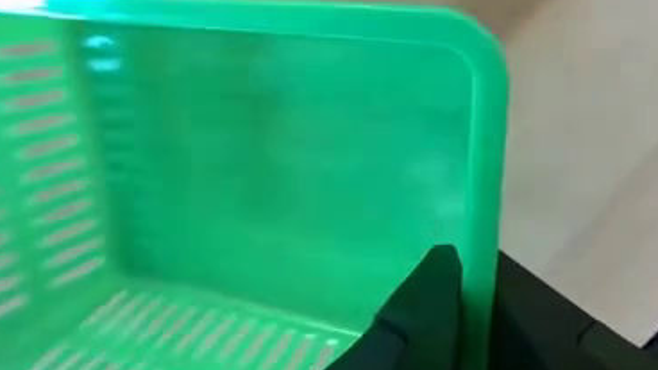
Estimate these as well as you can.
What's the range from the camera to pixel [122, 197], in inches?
7.7 inches.
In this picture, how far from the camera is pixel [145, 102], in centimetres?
18.2 centimetres.
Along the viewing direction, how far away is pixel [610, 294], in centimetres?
19.1 centimetres.
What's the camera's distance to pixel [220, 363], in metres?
0.175 metres.
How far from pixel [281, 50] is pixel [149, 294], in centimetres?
9.3 centimetres.
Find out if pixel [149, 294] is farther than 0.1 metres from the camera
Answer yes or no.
Yes.
